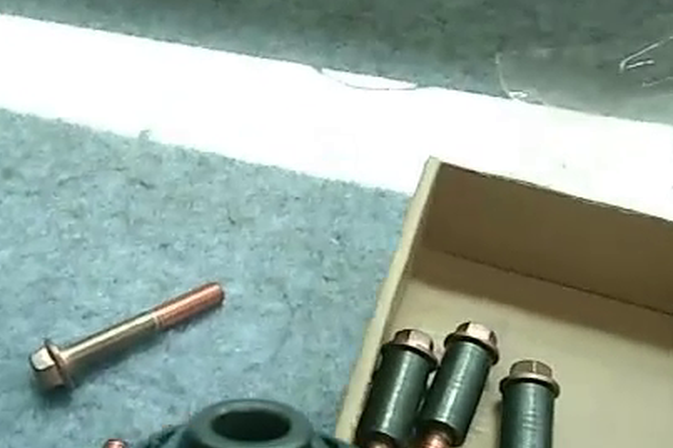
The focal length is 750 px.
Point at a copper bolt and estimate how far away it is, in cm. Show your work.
Pixel: (55, 363)
Edges: (34, 372), (205, 312)
Apparent span = sqrt((205 - 34)^2 + (372 - 312)^2) = 181 px
True span ≈ 6.8 cm
Depth = focal length * true span / apparent span = 750 * 6.8 / 181 = 28.2 cm
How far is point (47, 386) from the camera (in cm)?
26.7
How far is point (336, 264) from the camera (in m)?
0.31
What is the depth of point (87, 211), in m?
0.32
